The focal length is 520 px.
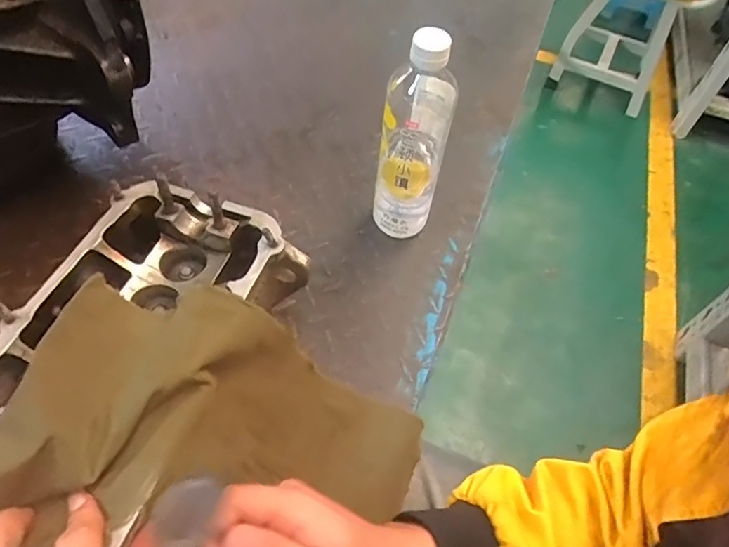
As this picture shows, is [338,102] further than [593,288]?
No

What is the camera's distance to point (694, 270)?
1.572 metres

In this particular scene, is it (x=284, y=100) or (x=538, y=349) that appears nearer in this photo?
(x=284, y=100)

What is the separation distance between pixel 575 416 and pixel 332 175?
88.5 centimetres

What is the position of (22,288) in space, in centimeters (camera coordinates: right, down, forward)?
(-32.6, 1.4, 49.5)

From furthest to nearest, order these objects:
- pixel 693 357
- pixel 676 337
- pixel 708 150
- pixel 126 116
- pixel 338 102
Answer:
pixel 708 150
pixel 676 337
pixel 693 357
pixel 338 102
pixel 126 116

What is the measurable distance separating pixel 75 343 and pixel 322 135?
16.92 inches

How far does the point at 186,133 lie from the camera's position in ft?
2.152

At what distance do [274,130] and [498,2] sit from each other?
528mm

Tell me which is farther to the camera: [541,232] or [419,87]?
[541,232]

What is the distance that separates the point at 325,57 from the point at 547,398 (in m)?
0.889

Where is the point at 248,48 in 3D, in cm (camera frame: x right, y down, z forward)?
(-17.2, -33.5, 77.5)

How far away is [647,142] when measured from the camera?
71.47 inches

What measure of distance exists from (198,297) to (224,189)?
1.015 ft

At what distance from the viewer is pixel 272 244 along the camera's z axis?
382 mm

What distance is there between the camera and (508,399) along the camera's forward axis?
48.66 inches

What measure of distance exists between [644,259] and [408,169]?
1296 mm

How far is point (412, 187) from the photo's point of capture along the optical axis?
494 millimetres

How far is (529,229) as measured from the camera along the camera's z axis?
5.069 feet

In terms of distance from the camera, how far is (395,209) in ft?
1.778

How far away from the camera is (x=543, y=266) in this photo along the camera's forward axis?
4.845 ft

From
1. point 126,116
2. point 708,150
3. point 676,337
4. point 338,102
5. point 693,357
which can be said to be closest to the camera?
point 126,116

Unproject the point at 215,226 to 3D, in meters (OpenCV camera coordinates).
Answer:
(-0.111, -0.035, 0.386)
